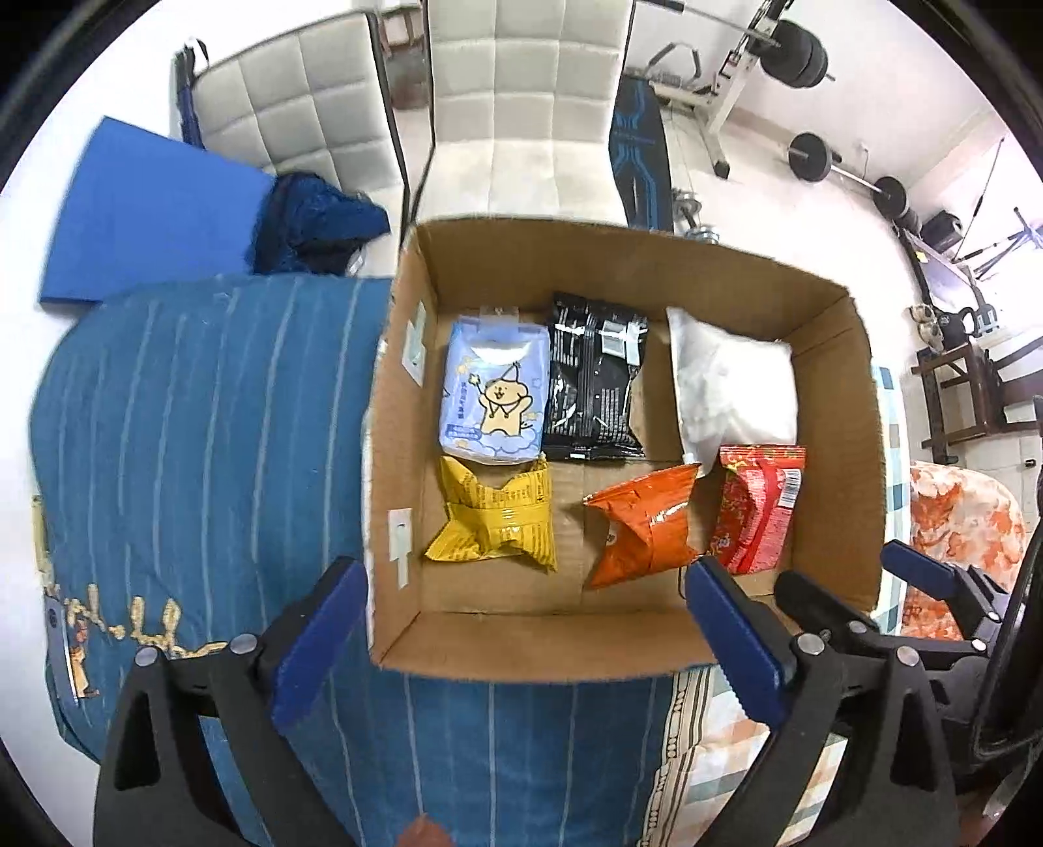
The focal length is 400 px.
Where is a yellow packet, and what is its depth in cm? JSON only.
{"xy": [496, 522], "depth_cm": 24.3}
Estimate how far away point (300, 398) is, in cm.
29.2
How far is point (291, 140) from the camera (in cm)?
50.1
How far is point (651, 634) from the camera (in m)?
0.23
